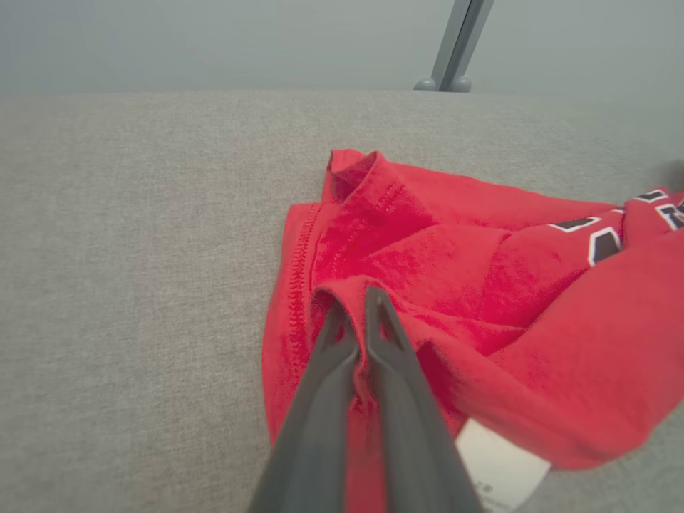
Pixel [288, 272] vs pixel [143, 141], which is nearer the lens?
Options: pixel [143, 141] | pixel [288, 272]
Answer: pixel [288, 272]
Pixel [416, 174] vs pixel [163, 409], which is nearer the lens?
Options: pixel [163, 409] | pixel [416, 174]
Answer: pixel [163, 409]
Pixel [163, 298] vs pixel [482, 449], which is nearer the lens?
Options: pixel [482, 449] | pixel [163, 298]
Answer: pixel [482, 449]
What's the camera depth reading for pixel [102, 254]?
Options: 144.6 cm | 33.8 cm | 69.9 cm | 16.3 cm
Answer: 16.3 cm
Between pixel [288, 272] and pixel [163, 298], how far is it?
Options: 5.3 cm | 11.4 cm
Answer: 5.3 cm
